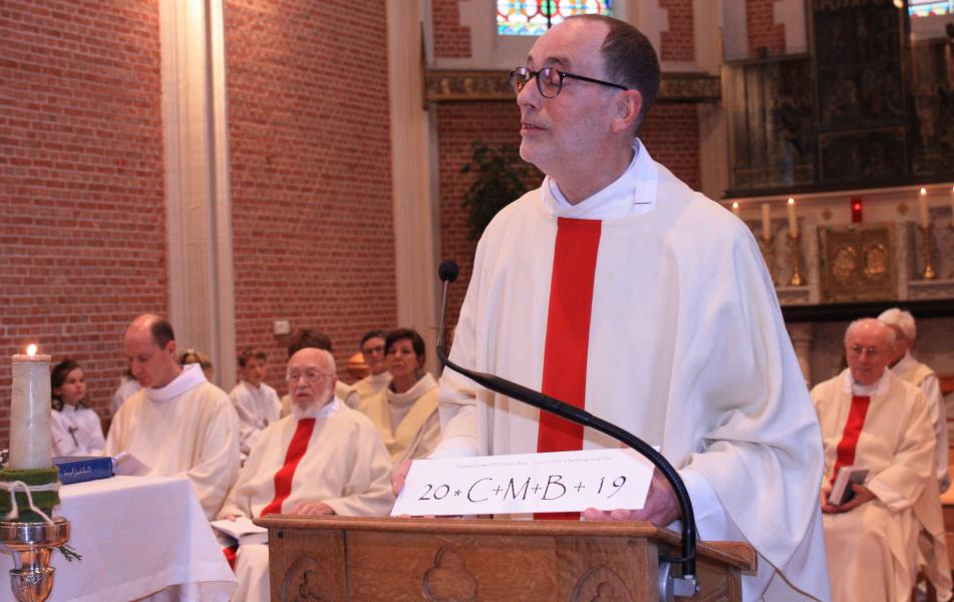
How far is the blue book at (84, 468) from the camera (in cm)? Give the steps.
Endpoints: (57, 471), (114, 466)
Physical size ≈ 20.5 cm
Size in pixels = √((114 − 57)² + (471 − 466)²) = 57 px
Focal length ≈ 1140 px
Depth = focal length × physical size / size in pixels = 1140 × 20.5 / 57 = 410.0 cm
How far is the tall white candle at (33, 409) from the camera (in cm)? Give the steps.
Endpoints: (34, 352), (29, 469)
Physical size ≈ 28.5 cm
Size in pixels = √((34 − 29)² + (469 − 352)²) = 117 px
Depth = focal length × physical size / size in pixels = 1140 × 28.5 / 117 = 277.7 cm
